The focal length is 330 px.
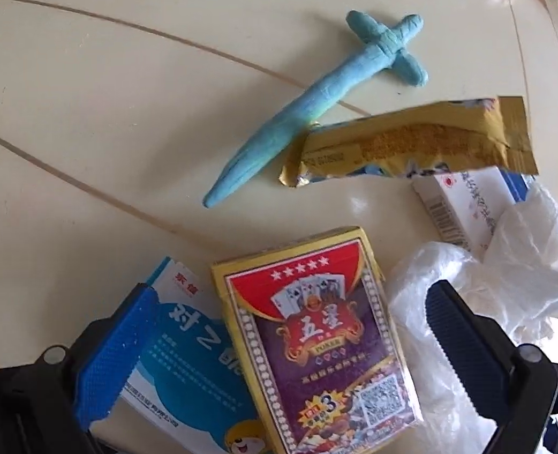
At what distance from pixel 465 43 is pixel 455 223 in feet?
0.56

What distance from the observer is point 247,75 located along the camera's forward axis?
16.8 cm

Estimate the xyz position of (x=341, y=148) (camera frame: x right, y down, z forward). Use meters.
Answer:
(0.027, -0.033, 0.136)

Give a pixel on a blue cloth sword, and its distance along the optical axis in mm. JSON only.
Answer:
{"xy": [321, 95], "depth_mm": 156}

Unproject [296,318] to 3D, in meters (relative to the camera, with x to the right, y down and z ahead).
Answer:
(0.006, 0.032, 0.111)

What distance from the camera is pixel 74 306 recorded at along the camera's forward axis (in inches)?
5.20

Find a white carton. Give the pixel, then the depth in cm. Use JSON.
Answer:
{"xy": [470, 197], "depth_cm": 15.6}

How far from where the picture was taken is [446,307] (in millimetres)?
96

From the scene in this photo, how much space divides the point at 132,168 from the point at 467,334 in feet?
0.51

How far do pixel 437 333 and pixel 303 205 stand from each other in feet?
0.29

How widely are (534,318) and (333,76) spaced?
0.17m

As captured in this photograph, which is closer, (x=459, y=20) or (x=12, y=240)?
(x=12, y=240)

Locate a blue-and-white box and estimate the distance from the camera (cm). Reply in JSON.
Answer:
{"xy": [181, 363], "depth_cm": 11.5}

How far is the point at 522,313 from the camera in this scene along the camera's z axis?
0.14 meters

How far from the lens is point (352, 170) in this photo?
5.56 inches

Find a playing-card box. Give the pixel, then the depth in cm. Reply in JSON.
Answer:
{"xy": [321, 343], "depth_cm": 11.0}

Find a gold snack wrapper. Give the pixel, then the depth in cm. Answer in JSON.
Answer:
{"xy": [412, 146], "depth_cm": 11.9}

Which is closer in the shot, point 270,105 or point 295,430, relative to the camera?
point 295,430

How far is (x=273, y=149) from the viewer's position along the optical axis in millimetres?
145

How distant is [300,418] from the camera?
0.336ft

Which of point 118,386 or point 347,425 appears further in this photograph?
point 347,425

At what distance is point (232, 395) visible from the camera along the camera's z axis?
0.12 m
